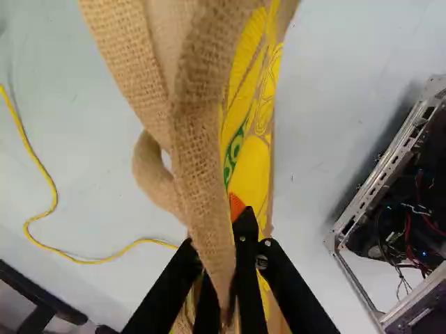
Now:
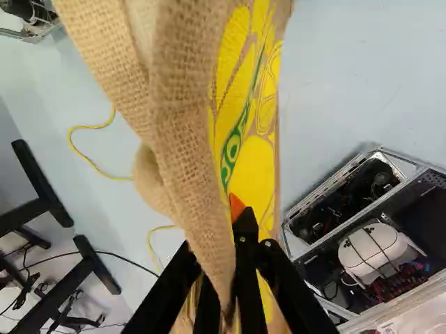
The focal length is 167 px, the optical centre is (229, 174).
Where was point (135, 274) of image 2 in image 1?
out of view
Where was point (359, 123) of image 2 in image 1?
[396, 56]
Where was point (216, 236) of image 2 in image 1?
moved
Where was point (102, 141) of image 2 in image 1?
[62, 226]
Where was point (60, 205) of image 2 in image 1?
[65, 305]
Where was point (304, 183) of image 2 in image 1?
[343, 176]
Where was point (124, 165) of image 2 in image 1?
[100, 243]
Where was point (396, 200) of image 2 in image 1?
out of view
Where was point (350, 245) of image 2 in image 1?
out of view
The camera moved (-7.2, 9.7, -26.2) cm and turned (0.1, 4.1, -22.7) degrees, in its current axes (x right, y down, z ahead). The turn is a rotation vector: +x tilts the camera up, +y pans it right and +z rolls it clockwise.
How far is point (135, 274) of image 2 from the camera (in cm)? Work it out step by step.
Match in image 1: out of view, so can't triangulate
Depth ≈ 123.4 cm
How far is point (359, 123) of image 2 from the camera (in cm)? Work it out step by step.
Match in image 1: (396, 56)
Lens distortion: too large to triangulate
Depth ≈ 69.4 cm
